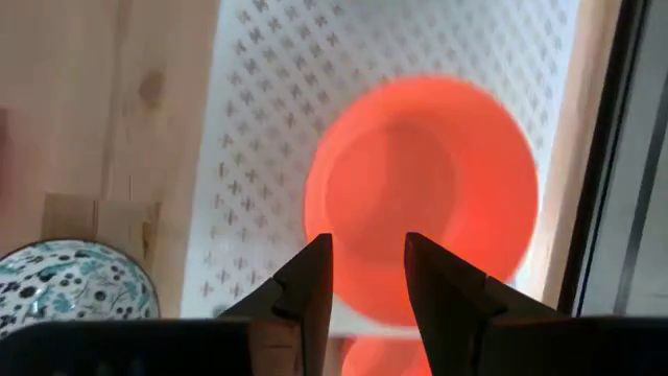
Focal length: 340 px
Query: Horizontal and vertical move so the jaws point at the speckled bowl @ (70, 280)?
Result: Left by 23.3 cm; down by 11.1 cm
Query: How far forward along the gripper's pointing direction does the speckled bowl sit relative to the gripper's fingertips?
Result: ~13.5 cm
